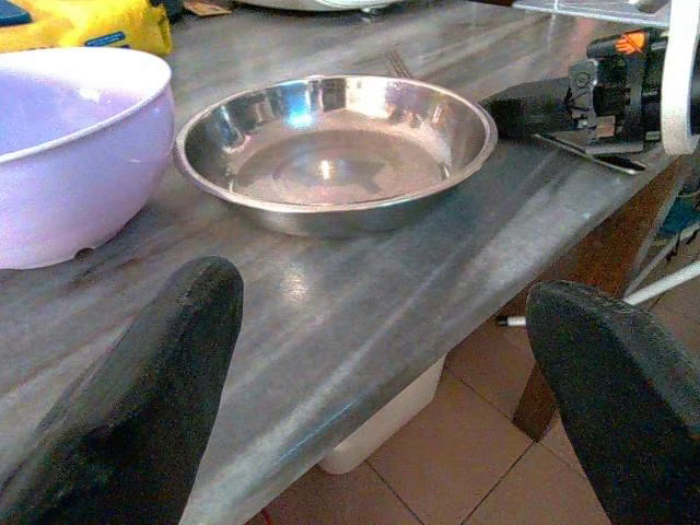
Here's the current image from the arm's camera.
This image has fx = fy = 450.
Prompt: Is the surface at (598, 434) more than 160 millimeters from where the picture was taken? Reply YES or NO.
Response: NO.

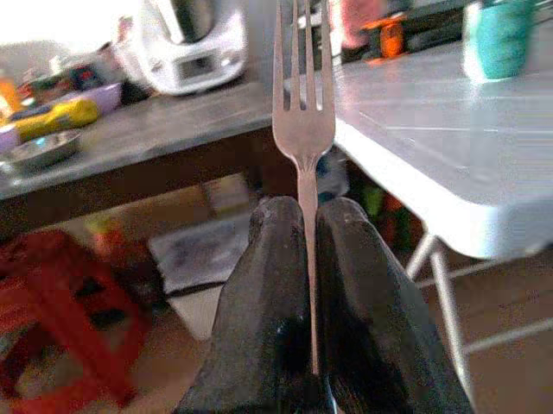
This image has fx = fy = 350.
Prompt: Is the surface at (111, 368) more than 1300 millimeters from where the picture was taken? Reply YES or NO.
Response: NO.

